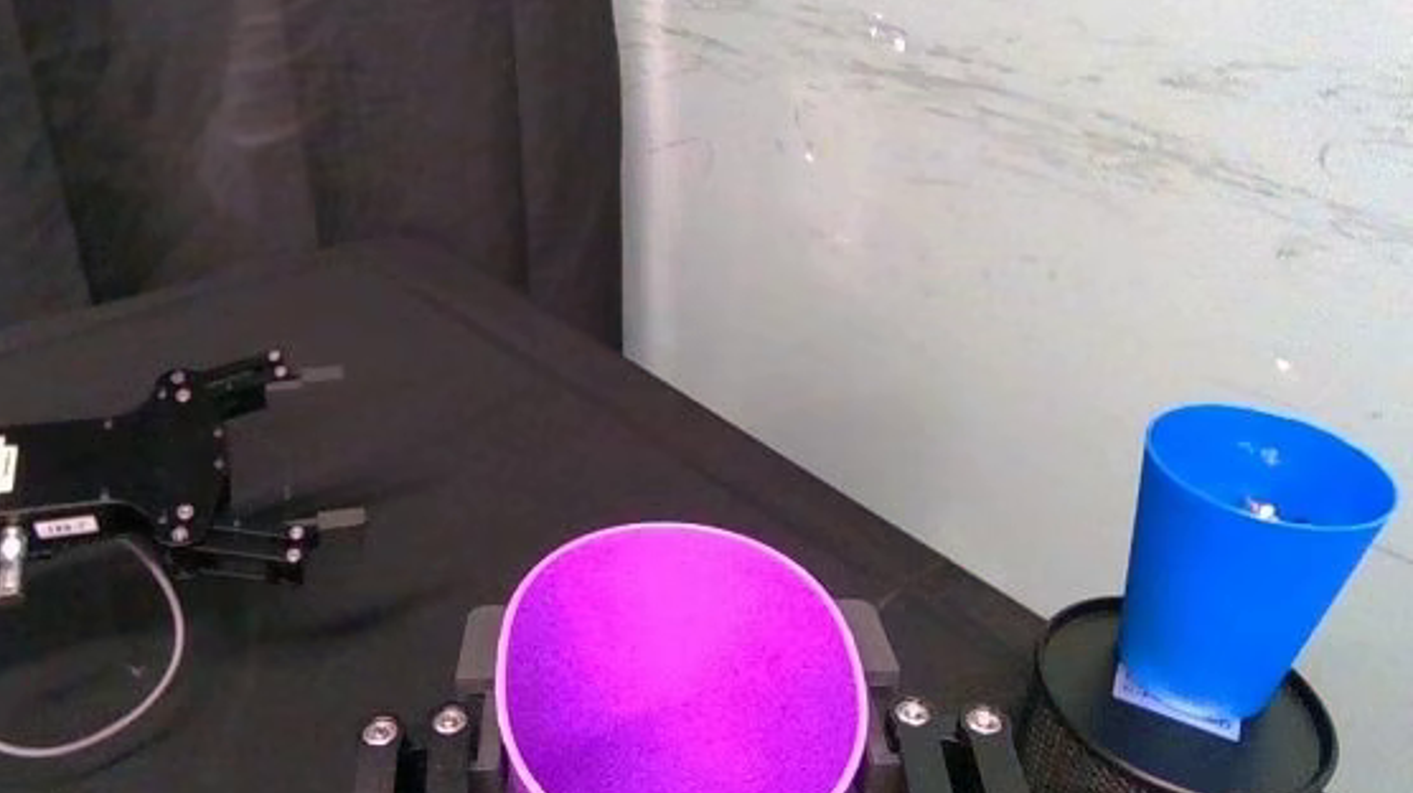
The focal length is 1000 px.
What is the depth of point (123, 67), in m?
0.75
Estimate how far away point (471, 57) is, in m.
0.88
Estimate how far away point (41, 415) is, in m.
0.65
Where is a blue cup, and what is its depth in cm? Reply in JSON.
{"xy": [1249, 552], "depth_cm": 26.9}
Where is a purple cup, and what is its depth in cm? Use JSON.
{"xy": [674, 687], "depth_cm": 16.8}
